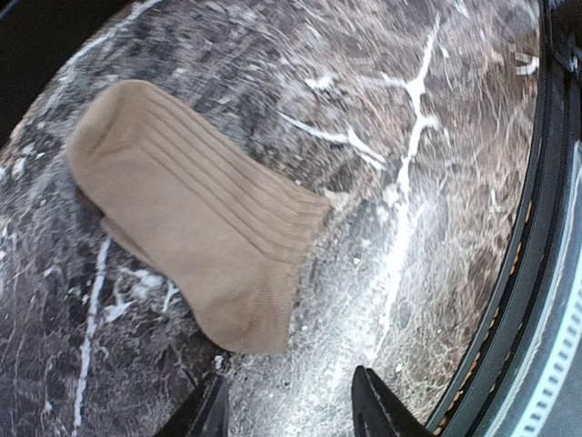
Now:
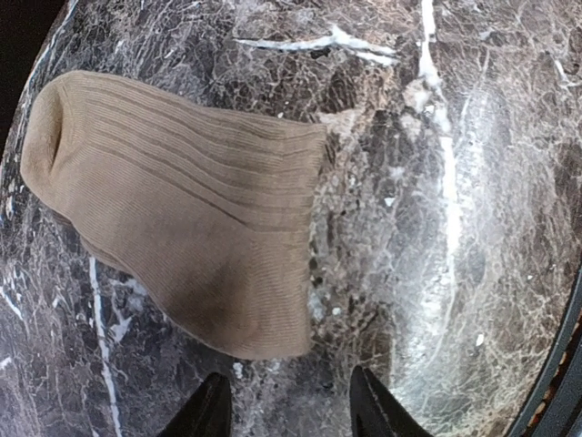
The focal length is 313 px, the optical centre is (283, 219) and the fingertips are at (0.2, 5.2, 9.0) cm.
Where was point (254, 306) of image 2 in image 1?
[250, 312]
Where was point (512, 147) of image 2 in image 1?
[444, 243]
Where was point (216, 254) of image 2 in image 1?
[233, 268]
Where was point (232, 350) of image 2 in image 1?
[223, 343]
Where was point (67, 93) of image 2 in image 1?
[132, 97]
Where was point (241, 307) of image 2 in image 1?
[240, 311]
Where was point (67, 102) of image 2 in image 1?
[129, 104]
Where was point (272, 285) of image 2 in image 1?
[270, 299]
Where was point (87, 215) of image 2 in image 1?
[124, 207]
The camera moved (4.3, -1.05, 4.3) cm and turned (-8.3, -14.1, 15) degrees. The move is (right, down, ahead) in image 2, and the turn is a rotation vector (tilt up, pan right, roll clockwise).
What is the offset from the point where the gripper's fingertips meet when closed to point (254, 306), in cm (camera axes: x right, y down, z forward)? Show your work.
Match in image 1: (250, 312)
Lens distortion: small
With the camera's turn undone = (250, 312) rotated by (8.3, 14.1, -15) degrees = (346, 261)
Disparity in x = 346 - 254 = 92 px
Pixels from centre = 346 - 283 = 63 px
Depth = (focal length · move right - pixels from centre · move ahead) / disparity = (313 · 4.3 - 63 · 4.3) / 92 = (1345.9 - 270.9) / 92 = 1075 / 92 = 11.7 cm
Right of the camera = (x - centre x) · depth / focal length = (254 - 283) · 11.7 / 313 = -1.1 cm
Down from the camera = (y - centre y) · depth / focal length = (306 - 219) · 11.7 / 313 = 3.3 cm
Offset = (right, down, depth) - fingertips = (-1.1, 3.3, 11.7) - (0.2, 5.2, 9.0) = (-1.3, -1.9, 2.7) cm
Between the fingers? no
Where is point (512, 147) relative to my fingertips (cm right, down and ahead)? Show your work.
Match in image 1: (444, 243)
Lens distortion: too large to triangulate
Estimated depth ≈ 10.4 cm
Right of the camera ≈ 9.6 cm
Down from the camera ≈ -3.0 cm
Offset = (right, down, depth) - fingertips = (9.6, -3.0, 10.4) - (0.2, 5.2, 9.0) = (9.4, -8.2, 1.4) cm
Between the fingers? no
